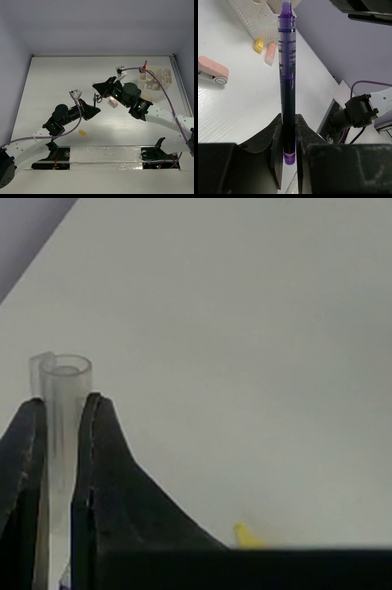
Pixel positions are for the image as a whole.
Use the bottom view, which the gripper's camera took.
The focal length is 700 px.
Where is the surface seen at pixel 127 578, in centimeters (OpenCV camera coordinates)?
(-0.3, 0.9, 3.4)

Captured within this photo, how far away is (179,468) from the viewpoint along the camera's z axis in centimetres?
48.5

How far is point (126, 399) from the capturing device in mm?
539

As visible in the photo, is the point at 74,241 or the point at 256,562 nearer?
the point at 256,562

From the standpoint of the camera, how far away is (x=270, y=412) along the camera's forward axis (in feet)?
1.544

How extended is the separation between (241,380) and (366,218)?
14.7cm

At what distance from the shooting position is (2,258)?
0.694m

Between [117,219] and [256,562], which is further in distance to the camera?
[117,219]

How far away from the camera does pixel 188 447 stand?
1.607 feet

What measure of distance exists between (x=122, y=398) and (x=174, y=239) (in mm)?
153

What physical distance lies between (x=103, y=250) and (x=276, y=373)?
24.6 cm

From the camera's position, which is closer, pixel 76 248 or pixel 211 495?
pixel 211 495

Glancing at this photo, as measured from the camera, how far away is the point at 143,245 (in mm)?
617

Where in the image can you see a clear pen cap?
(60, 375)

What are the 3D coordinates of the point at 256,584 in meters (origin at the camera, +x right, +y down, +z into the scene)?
(0.003, 0.009, 0.035)

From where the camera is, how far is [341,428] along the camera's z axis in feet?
1.446

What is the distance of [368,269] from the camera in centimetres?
48.6

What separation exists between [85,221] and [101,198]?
0.095 ft
